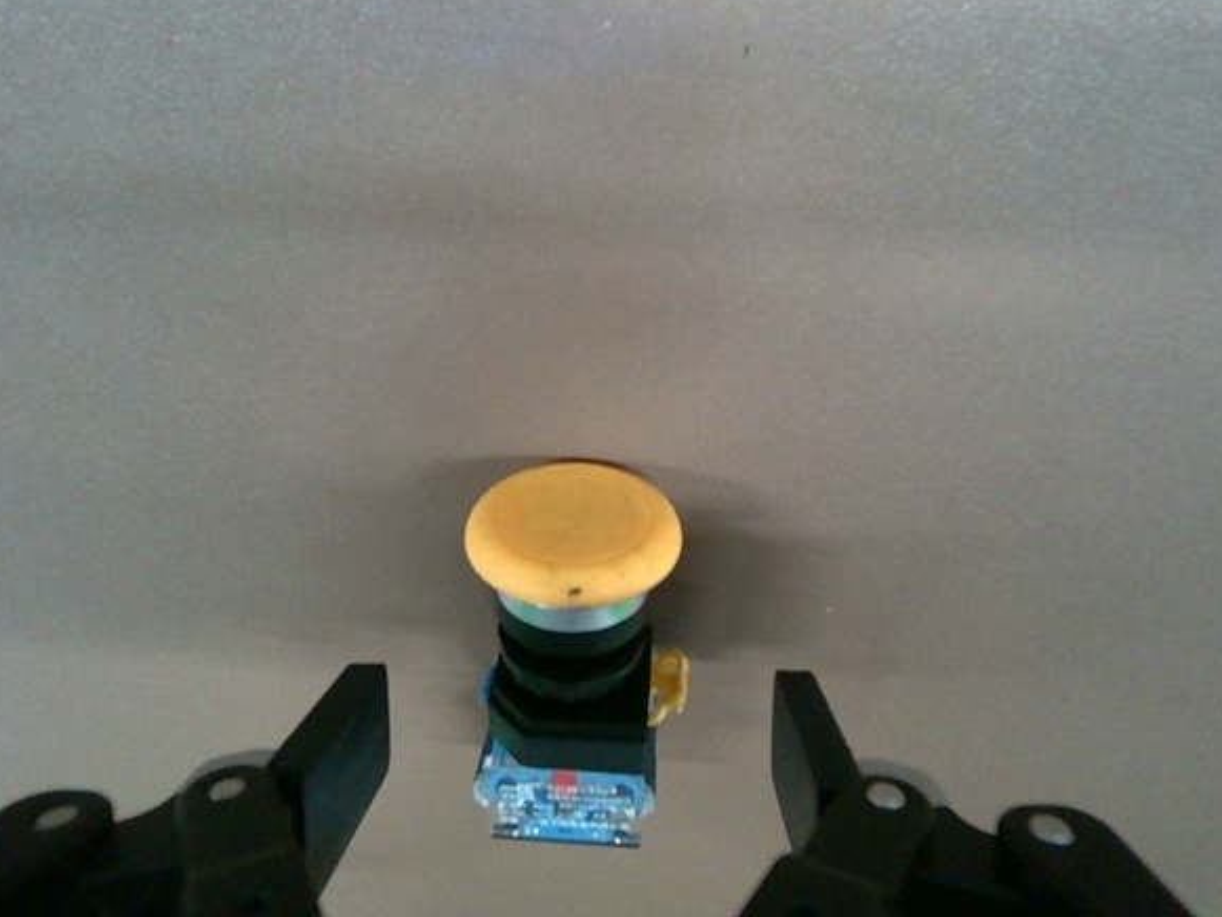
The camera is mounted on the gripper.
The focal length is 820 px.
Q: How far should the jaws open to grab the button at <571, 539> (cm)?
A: Around 3.8 centimetres
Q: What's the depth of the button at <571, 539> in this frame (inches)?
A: Around 5.6 inches
